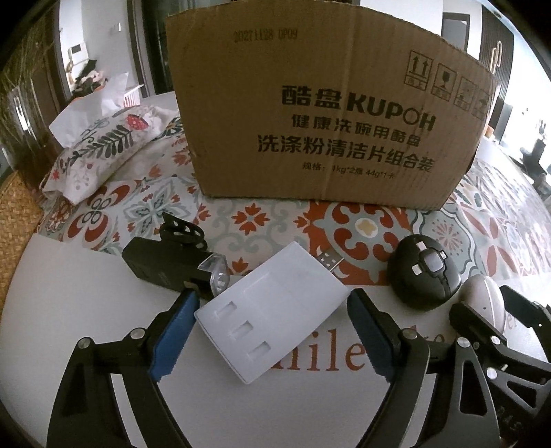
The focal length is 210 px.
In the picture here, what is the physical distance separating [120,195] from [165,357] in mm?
203

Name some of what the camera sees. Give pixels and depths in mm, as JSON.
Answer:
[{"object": "black box-shaped light", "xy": [169, 265], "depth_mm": 108}, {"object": "floral tissue pouch", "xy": [103, 151], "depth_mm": 185}, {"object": "cardboard box", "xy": [320, 110], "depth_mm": 108}, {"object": "flat white plastic charger", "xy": [271, 314], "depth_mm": 104}]

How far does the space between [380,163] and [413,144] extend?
0.030m

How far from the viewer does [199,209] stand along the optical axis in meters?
0.173

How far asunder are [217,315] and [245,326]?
0.016 metres

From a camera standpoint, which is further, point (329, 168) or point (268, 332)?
point (329, 168)

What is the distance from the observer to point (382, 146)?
0.400 ft

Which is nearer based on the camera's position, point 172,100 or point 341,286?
point 341,286

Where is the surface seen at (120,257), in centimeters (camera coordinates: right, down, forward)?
(-12.8, 1.9, 14.3)

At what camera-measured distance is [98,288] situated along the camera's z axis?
124 mm

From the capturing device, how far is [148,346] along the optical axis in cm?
6.3

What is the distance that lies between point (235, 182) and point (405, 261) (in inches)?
5.29

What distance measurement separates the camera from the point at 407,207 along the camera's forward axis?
0.168 metres

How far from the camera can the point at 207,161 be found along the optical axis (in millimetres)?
145

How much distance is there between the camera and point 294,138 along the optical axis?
126mm

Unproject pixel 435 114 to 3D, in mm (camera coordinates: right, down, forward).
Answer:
(107, -79, 92)

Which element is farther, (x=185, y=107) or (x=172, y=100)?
(x=172, y=100)

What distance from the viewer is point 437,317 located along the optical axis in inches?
4.26
